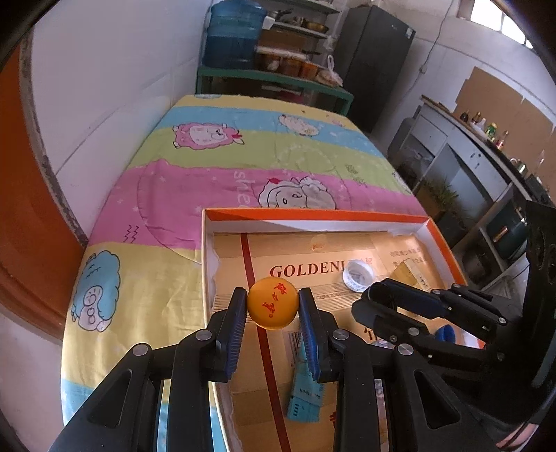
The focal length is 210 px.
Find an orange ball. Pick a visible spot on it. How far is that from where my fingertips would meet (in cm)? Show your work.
Where the fingertips would meet: at (273, 294), depth ~ 13.1 cm
Orange ball: at (273, 302), depth ~ 11.1 cm
Forward = object depth - fingertip depth = 11.1 - 13.1 = -2.0 cm
Right of the fingertips ~ 0.0 cm
Down from the fingertips ~ -0.1 cm
Total distance = sqrt(forward**2 + right**2 + down**2) = sqrt((-2.0)**2 + 0.0**2 + (-0.1)**2) = 2.0 cm
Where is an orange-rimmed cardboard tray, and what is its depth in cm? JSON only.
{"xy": [312, 213], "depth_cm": 19.7}
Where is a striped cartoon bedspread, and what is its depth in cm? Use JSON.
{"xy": [243, 138], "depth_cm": 31.8}
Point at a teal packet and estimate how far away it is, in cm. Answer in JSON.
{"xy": [305, 396], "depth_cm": 11.1}
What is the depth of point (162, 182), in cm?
21.9
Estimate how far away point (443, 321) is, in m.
0.18
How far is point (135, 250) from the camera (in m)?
0.16
